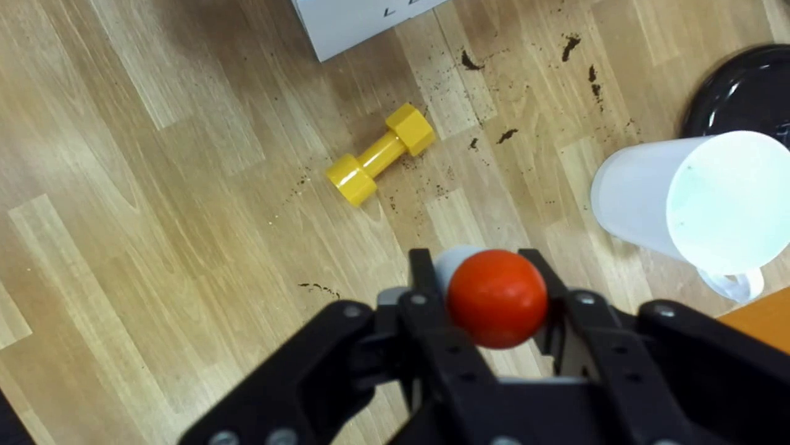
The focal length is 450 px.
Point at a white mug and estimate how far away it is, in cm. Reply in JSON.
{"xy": [644, 195], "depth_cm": 25.2}
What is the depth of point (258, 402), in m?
0.09
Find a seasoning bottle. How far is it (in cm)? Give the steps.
Position in the image: (496, 299)
Opposite edges: (479, 247), (515, 346)
Size in pixels = √((515 − 479)² + (346 − 247)²) = 105 px
Actual size ≈ 3.2 cm
Depth = focal length × actual size / size in pixels = 450 × 3.2 / 105 = 13.7 cm
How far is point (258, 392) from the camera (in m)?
0.09
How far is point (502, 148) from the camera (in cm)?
30.3
